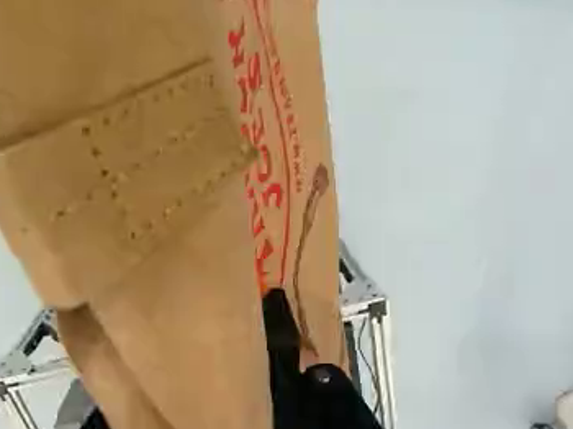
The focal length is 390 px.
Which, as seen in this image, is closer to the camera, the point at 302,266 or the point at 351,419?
the point at 351,419

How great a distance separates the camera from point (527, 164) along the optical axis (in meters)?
1.144

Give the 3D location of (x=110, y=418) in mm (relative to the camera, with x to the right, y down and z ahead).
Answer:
(-50, 58, 105)

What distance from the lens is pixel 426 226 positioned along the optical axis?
1.162 meters

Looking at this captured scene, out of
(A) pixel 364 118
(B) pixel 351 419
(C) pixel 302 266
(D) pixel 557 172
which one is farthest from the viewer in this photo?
(D) pixel 557 172

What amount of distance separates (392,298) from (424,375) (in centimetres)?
33.6

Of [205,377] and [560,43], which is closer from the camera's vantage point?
[205,377]

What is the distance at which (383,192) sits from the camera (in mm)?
1103

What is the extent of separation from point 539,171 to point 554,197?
0.326 ft

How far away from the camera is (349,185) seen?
107.9 centimetres

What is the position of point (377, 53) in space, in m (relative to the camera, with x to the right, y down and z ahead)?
(0.214, -0.386, 0.969)

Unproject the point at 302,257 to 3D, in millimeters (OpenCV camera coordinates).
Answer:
(10, 29, 261)

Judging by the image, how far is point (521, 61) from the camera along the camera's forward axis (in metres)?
1.038

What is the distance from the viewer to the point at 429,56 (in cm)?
99.4

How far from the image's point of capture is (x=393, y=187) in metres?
1.102

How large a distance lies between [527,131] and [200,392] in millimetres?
1216

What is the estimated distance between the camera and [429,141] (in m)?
1.072

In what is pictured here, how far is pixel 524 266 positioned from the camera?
1265 millimetres

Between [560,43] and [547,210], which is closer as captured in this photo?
[560,43]

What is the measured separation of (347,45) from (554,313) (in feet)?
3.505

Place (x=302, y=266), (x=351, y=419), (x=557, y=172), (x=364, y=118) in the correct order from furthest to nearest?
(x=557, y=172) > (x=364, y=118) > (x=302, y=266) > (x=351, y=419)

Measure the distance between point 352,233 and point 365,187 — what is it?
5.28 inches

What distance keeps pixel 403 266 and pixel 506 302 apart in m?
0.369
